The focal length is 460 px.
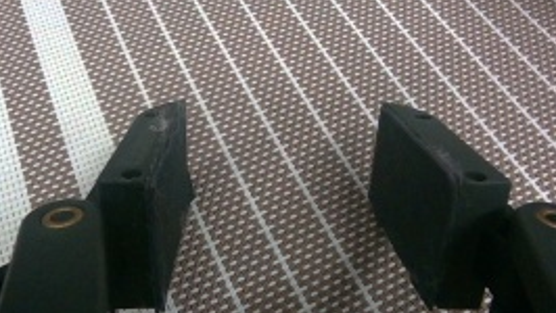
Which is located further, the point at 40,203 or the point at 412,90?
the point at 412,90

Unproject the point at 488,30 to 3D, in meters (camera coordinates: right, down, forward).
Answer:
(0.062, -0.038, 0.137)

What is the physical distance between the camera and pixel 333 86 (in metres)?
0.124

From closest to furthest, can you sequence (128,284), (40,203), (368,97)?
(128,284)
(40,203)
(368,97)

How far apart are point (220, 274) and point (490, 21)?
108mm

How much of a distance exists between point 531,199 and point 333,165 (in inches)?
1.85

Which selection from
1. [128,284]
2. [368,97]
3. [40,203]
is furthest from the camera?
[368,97]

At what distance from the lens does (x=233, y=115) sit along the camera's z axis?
11.8 cm

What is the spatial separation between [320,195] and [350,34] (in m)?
0.052

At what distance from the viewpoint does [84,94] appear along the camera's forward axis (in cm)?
11.7

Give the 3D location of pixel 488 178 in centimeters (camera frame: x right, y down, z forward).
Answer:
(2.8, 0.3, 6.4)

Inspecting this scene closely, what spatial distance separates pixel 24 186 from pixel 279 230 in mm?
62

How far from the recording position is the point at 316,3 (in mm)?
138

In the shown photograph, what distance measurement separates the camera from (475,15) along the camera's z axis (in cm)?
14.0

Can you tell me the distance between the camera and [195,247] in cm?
10.2

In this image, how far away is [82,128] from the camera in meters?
0.113

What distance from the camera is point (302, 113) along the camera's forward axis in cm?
12.0

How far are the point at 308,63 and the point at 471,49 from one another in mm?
48

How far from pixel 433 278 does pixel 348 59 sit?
7.5cm

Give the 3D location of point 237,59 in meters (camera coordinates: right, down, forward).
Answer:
(-0.012, -0.027, 0.126)

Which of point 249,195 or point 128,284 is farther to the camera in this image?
point 249,195

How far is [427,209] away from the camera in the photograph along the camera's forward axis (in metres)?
0.070

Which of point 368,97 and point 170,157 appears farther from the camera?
point 368,97
